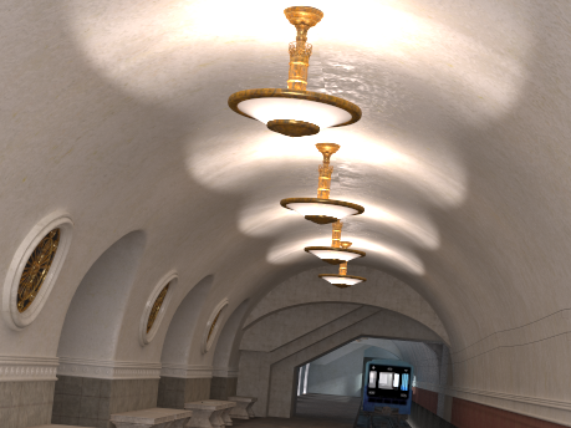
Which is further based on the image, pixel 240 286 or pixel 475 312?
pixel 240 286

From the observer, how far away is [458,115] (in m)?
9.91

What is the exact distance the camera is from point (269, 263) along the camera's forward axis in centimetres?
2315

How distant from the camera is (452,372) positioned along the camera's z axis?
28.5 meters

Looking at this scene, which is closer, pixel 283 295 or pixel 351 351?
pixel 283 295

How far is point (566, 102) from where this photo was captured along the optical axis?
7563mm

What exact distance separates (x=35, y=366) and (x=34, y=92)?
4047mm

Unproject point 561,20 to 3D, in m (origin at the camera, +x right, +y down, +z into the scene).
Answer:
(1.63, -1.14, 6.50)

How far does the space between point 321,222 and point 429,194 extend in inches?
77.8

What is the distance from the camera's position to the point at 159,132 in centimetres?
1094

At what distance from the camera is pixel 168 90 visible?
390 inches

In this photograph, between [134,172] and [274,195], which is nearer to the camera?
[134,172]

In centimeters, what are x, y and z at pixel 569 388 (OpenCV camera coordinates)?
(301, 185, 1150)

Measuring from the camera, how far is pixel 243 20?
8626 millimetres

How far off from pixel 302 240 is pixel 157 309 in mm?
5655

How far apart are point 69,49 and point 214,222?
8311mm

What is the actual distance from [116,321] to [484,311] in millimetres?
6360

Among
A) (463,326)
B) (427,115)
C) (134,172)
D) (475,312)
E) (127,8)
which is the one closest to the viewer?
(127,8)

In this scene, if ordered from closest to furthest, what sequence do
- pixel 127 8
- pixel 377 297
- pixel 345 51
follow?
pixel 127 8
pixel 345 51
pixel 377 297

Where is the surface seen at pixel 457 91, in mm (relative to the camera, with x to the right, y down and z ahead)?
(1439, -1023, 9247)

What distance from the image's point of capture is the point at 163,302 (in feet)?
56.0

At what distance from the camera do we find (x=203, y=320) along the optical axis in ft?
70.1

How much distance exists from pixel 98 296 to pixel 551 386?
20.0 feet
